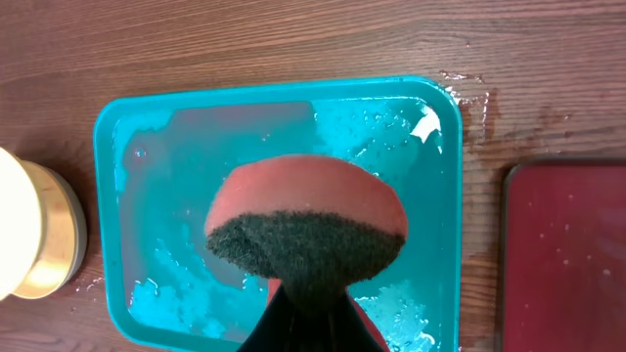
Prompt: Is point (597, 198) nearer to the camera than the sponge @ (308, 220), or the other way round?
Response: The sponge @ (308, 220).

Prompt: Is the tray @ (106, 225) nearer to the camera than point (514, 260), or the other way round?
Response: Point (514, 260).

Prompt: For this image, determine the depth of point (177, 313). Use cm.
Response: Approx. 39.1 centimeters.

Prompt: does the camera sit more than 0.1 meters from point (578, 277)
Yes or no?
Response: Yes.

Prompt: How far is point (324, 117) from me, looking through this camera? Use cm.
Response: Approx. 31.9 centimeters.

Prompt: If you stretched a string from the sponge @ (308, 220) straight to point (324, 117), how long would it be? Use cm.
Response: Approx. 26.1 centimeters.

